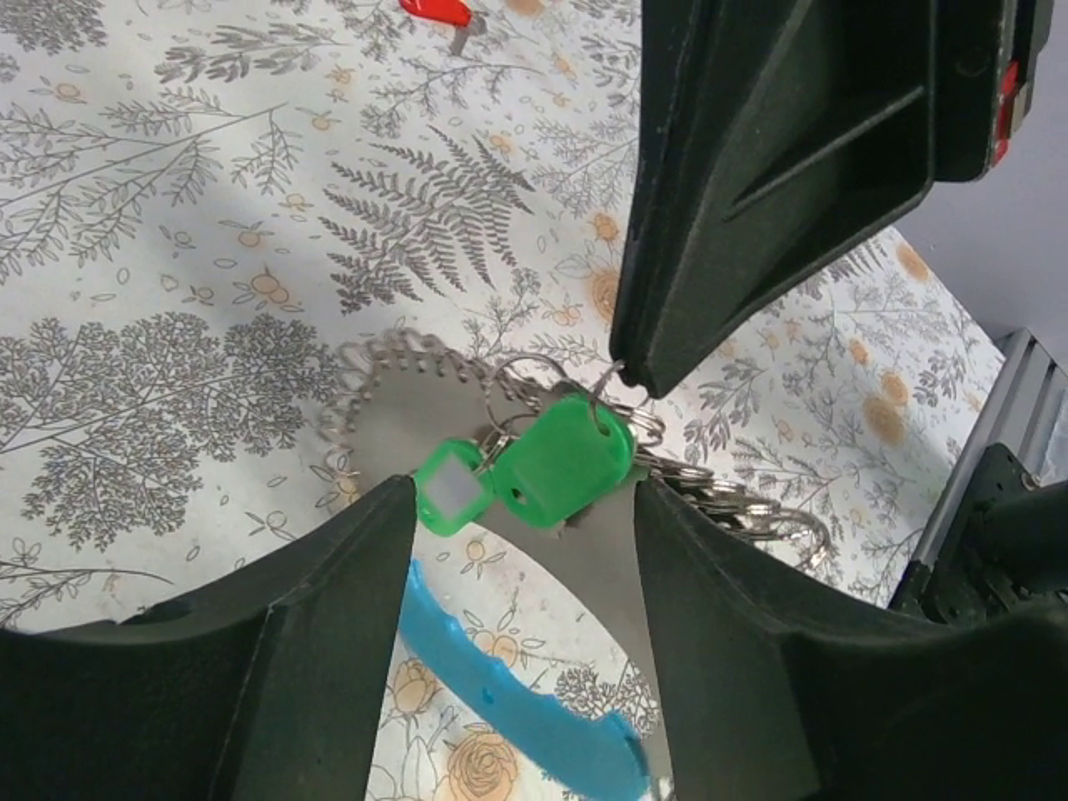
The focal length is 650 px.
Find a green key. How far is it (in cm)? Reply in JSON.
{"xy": [573, 458], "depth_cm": 13.0}
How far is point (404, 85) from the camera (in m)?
0.38
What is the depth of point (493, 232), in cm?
35.9
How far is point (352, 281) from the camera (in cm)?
30.2
